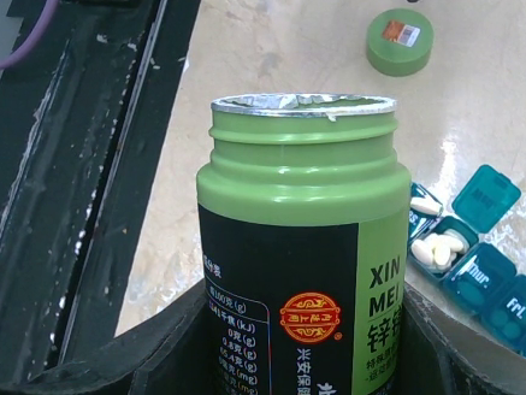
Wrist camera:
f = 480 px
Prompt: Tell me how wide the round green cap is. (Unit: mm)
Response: roughly 47mm

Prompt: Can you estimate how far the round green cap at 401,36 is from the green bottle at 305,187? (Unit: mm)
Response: roughly 298mm

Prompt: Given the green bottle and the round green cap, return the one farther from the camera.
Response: the round green cap

